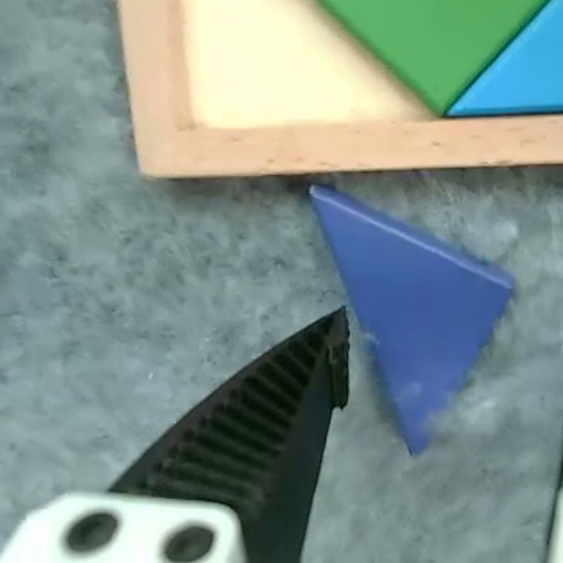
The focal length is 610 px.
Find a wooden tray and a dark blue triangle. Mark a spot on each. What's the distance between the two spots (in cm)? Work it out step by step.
Wooden tray: pixel (183, 2), depth ≈ 12.1 cm
Dark blue triangle: pixel (427, 301), depth ≈ 12.9 cm
Gap in the image plane ≈ 7.8 cm
Depth gap = 12.9 - 12.1 = 0.8 cm
Total distance = √(gap in the image plane² + depth gap²) = √(7.8² + 0.8²) = 7.8 cm
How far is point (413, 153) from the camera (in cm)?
12.1
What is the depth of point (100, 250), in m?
0.134
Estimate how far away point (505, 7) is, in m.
0.114
